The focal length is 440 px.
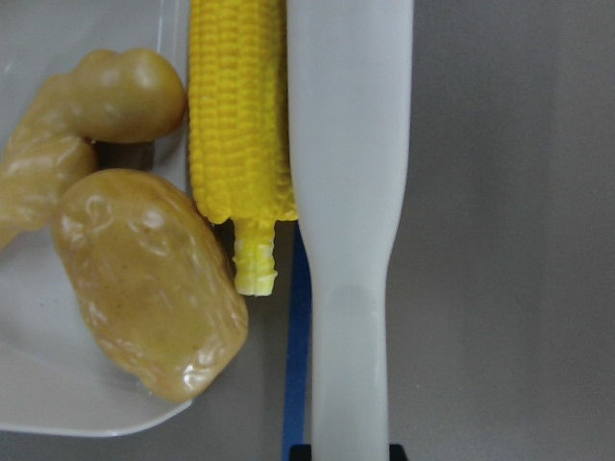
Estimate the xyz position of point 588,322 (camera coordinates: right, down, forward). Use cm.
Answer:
(12.5, 4.2, 19.7)

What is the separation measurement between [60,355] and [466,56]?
237mm

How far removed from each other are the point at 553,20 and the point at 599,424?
18.0cm

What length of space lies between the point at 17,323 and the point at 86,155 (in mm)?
98

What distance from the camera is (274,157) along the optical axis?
0.16 metres

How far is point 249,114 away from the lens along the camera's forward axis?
0.527 ft

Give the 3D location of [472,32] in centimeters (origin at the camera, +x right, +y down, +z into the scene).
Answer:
(7.1, -8.5, 19.2)

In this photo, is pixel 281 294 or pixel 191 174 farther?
pixel 281 294

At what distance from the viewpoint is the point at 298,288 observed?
0.682 feet

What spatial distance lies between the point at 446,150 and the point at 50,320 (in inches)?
8.07

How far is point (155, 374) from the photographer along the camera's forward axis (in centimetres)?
17.6

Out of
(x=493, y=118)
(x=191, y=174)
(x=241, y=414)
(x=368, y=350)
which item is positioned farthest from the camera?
(x=241, y=414)

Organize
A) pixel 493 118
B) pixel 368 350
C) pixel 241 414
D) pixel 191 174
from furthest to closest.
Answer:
pixel 241 414
pixel 493 118
pixel 191 174
pixel 368 350

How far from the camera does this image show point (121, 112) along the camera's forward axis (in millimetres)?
175

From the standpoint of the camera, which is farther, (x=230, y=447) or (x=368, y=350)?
(x=230, y=447)

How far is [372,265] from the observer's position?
0.12m

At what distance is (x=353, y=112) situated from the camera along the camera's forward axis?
11.7 centimetres

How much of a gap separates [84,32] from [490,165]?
195 millimetres

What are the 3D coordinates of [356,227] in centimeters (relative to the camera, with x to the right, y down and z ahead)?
(1.3, -0.1, 11.8)

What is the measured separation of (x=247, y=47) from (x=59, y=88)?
82 millimetres

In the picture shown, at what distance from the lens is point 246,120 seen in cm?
16.1

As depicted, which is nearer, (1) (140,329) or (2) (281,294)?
(1) (140,329)

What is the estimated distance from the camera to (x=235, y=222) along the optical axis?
0.568 feet
